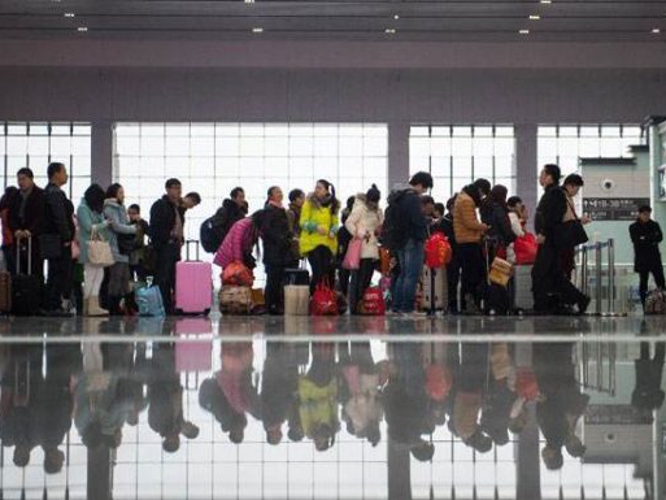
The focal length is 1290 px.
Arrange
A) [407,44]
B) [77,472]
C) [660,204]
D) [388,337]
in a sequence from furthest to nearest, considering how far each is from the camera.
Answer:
[407,44] → [660,204] → [388,337] → [77,472]

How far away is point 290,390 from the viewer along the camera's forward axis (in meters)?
4.37

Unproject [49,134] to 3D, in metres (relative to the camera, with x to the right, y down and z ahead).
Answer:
(-8.13, -3.32, 37.29)

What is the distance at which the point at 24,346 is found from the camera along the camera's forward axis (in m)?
7.35

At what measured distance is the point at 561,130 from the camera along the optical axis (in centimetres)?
3723

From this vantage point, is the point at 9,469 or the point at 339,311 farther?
the point at 339,311

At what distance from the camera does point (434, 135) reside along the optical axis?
37.6 meters

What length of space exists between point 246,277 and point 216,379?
38.0 ft

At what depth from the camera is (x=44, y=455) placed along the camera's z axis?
2.78 meters

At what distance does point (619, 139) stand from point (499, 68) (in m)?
4.63

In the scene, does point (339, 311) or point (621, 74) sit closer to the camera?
point (339, 311)

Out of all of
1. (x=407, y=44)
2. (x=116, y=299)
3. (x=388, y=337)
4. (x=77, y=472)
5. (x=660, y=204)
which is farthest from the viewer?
(x=407, y=44)

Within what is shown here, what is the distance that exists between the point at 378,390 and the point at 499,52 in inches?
1261

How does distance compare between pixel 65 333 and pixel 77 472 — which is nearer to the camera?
pixel 77 472

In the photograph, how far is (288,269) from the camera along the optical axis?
17071 mm

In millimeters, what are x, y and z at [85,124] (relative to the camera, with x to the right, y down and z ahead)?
(-7053, -3582, 36904)

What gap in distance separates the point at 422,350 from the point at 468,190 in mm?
8637

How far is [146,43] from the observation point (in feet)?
117

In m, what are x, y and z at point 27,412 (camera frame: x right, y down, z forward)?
(-0.87, 0.46, 3.69)

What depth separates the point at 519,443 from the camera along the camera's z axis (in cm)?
295

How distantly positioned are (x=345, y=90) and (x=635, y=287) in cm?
1602

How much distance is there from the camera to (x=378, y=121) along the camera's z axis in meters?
36.6

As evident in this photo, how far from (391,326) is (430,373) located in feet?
18.1
